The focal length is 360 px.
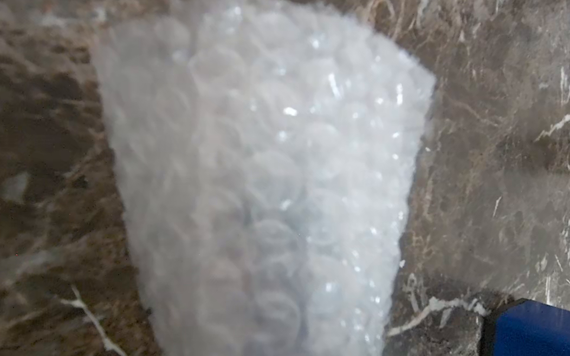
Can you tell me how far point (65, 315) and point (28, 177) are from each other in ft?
0.100

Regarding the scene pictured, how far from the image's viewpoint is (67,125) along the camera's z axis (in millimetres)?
80

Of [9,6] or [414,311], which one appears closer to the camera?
[9,6]

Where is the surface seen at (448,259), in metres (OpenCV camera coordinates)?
(0.087, 0.041, 0.195)

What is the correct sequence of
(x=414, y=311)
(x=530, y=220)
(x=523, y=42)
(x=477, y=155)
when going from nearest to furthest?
(x=414, y=311) → (x=477, y=155) → (x=523, y=42) → (x=530, y=220)

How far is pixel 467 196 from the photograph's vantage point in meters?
0.204

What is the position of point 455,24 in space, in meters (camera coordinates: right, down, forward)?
(0.083, -0.070, 0.186)

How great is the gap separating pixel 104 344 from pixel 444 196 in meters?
0.164

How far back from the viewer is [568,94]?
1.004 feet

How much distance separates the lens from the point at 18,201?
75 mm

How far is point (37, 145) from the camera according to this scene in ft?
0.252

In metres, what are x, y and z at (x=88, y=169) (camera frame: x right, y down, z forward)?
(-0.046, -0.002, 0.083)

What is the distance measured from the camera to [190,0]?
0.098 m

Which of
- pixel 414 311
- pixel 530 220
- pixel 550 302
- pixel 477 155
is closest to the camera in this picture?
pixel 414 311

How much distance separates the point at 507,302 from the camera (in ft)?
0.822

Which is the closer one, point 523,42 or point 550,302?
point 523,42

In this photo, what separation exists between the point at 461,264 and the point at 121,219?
0.606ft

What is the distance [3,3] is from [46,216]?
0.041 meters

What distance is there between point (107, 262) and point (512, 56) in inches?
9.84

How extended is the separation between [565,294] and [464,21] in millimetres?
285

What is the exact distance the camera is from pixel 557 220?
1.017ft

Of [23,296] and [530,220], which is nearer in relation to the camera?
[23,296]

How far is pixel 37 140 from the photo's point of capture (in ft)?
0.252
